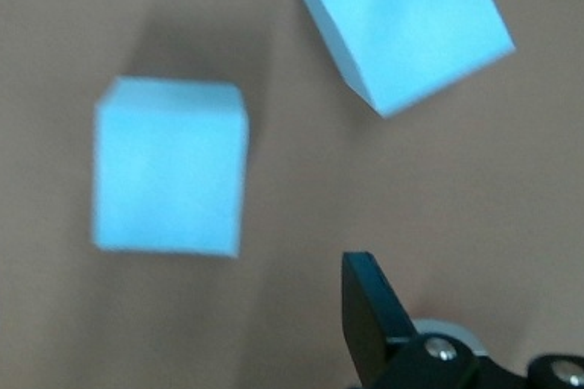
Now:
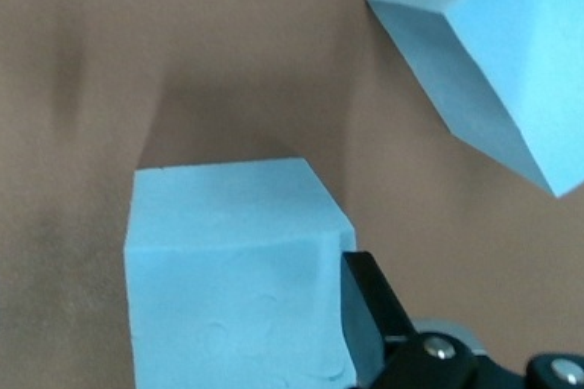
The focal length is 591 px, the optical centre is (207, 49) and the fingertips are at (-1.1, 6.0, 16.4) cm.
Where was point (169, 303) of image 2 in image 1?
[123, 148]
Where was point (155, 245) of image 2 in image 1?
[118, 109]
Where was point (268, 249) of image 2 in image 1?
[193, 124]
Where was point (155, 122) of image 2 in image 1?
[137, 47]
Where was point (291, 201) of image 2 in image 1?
[216, 102]
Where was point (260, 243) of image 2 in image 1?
[189, 120]
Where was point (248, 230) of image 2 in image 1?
[181, 111]
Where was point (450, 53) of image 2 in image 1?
[326, 17]
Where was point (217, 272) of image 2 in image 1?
[156, 132]
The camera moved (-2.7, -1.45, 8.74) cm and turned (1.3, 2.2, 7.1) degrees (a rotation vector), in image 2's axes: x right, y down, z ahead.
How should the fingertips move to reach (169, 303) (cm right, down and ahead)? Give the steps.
Match in image 1: (123, 148)
Lens distortion: small
Without the rotation = (123, 148) rotated by (-1.3, -2.2, -7.1) degrees = (113, 174)
Parallax in y = 174 − 303 = -129 px
Pixels from centre = 174 − 49 = 125 px
Depth = (focal length × move down − pixels from centre × move ahead) / parallax = (591 × (-1.45) − 125 × 8.74) / (-129) = (-856.95 − 1092.5) / (-129) = -1949.45 / (-129) = 15.1 cm
Right of the camera = (x − centre x) × depth / focal length = (169 − 207) × 15.1 / 591 = -1.0 cm
Down from the camera = (y − centre y) × depth / focal length = (303 − 49) × 15.1 / 591 = 6.5 cm
Offset = (right, down, depth) − fingertips = (-1.0, 6.5, 15.1) − (-1.1, 6.0, 16.4) = (0.1, 0.5, -1.3) cm
Would closing now pinch that exact spot? yes
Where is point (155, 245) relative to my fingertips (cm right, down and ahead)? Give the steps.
Match in image 1: (118, 109)
Lens distortion: small
Without the rotation = (118, 109) rotated by (-1.3, -2.2, -7.1) degrees = (103, 135)
Parallax in y = 135 − 245 = -110 px
Pixels from centre = 135 − 49 = 86 px
Depth = (focal length × move down − pixels from centre × move ahead) / parallax = (591 × (-1.45) − 86 × 8.74) / (-110) = (-856.95 − 751.64) / (-110) = -1608.59 / (-110) = 14.6 cm
Right of the camera = (x − centre x) × depth / focal length = (155 − 207) × 14.6 / 591 = -1.3 cm
Down from the camera = (y − centre y) × depth / focal length = (245 − 49) × 14.6 / 591 = 4.8 cm
Offset = (right, down, depth) − fingertips = (-1.3, 4.8, 14.6) − (-1.1, 6.0, 16.4) = (-0.2, -1.2, -1.8) cm
Would closing now pinch that exact spot? maybe
